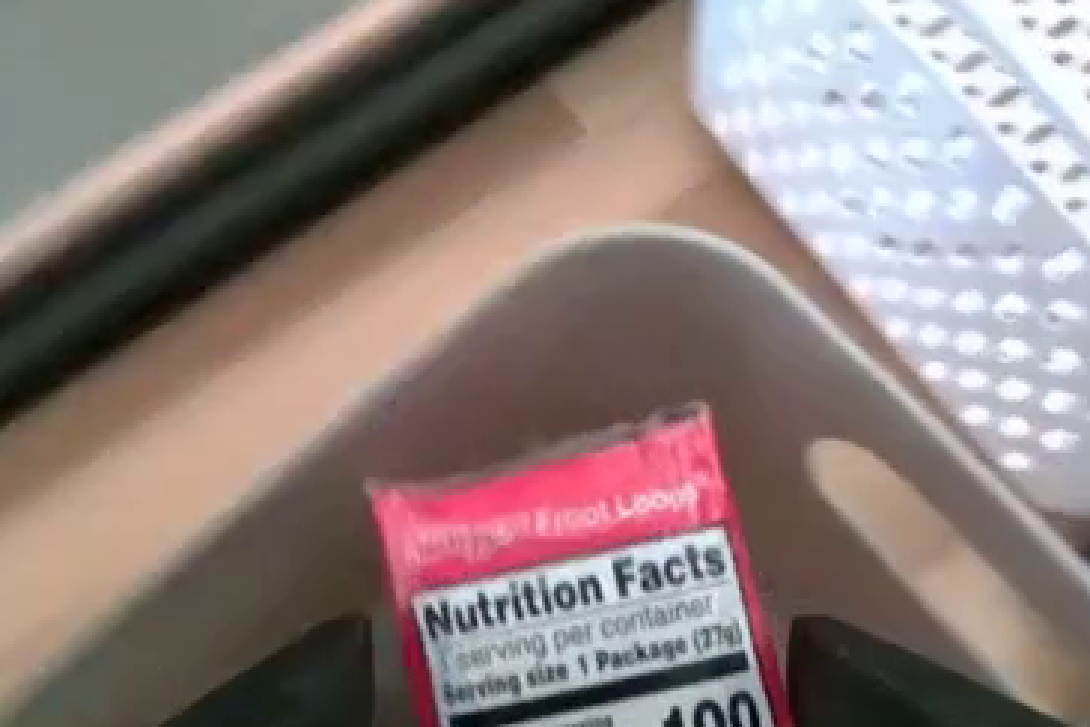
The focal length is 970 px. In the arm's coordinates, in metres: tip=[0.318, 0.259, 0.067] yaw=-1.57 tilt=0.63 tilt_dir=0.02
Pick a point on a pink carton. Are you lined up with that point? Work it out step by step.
Pink carton: pixel (606, 716)
Spot straight below the gripper: (588, 665)
Gap right in the image ≈ 0.001 m
Gap up in the image ≈ -0.006 m
Image right, in the arm's axes = (cos(yaw), sin(yaw)) = (cos(-1.57), sin(-1.57)) = (0.001, -1.000)
Image up, in the arm's axes = (-sin(yaw), cos(yaw)) = (1.000, 0.001)
Move = gap right × image right + gap up × image up = 0.001 × (0.001, -1.000) + (-0.006) × (1.000, 0.001) = (-0.006, -0.001) m
Target = tip + move = (0.318, 0.259) + (-0.006, -0.001) = (0.312, 0.258) m
Distance to move = √((-0.006)² + (-0.001)²) = 0.006 m
Lined up (within 0.02 m)? 0.006 < 0.02, so yes
